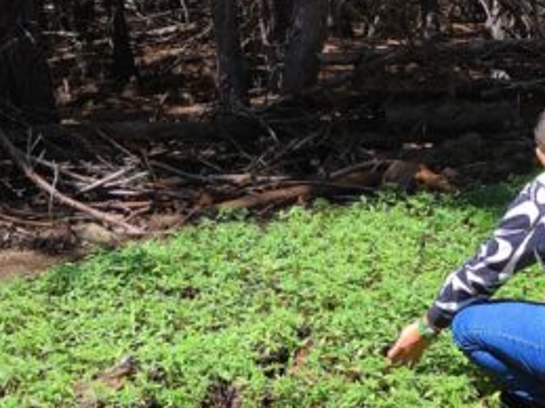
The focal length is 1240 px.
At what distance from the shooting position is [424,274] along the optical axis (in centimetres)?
631

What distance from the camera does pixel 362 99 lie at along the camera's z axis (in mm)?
9850

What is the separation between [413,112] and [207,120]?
5.34 feet

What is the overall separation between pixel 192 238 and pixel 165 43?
30.2 ft

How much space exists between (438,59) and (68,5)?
6448 mm

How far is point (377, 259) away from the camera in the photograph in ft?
21.5

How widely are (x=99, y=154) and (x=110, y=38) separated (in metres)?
6.02

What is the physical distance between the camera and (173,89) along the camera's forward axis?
1398cm

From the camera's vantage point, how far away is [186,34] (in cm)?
1604

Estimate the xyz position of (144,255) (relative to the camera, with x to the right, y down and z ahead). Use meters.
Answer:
(-0.70, 0.28, 6.83)

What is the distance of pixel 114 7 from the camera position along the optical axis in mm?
13926

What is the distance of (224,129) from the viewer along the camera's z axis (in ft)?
31.6

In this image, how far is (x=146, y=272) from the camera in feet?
21.4

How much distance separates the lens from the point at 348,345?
536cm

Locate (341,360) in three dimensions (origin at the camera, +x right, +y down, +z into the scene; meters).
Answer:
(0.30, 0.67, 5.26)

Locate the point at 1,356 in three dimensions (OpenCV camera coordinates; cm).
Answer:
(-116, 65, 538)

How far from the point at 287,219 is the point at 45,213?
1952 millimetres
